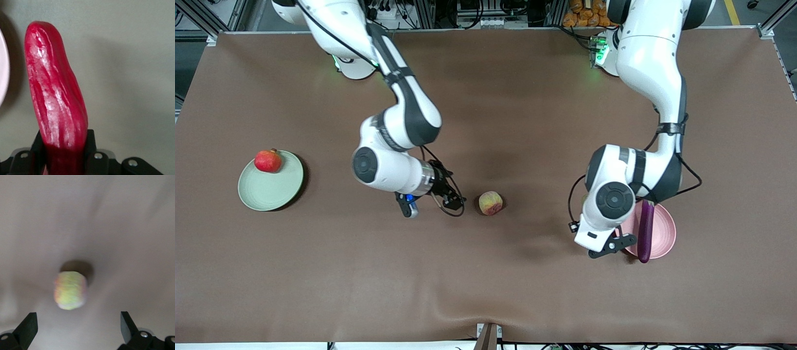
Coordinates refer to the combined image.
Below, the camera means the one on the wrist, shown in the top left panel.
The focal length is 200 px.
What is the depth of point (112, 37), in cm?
24.0
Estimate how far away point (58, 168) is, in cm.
12.5
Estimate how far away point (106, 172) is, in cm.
9.9
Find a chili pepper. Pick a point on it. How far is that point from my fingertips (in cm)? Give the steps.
Where the fingertips would meet: at (66, 148), depth ≈ 16.4 cm
Chili pepper: at (56, 96), depth ≈ 11.9 cm
Forward = object depth − fingertip depth = 11.9 − 16.4 = -4.5 cm
Right of the fingertips ≈ -0.3 cm
Down from the fingertips ≈ -4.8 cm
Straight-line distance = √(forward² + right² + down²) = √((-4.5)² + (-0.3)² + (-4.8)²) = 6.6 cm
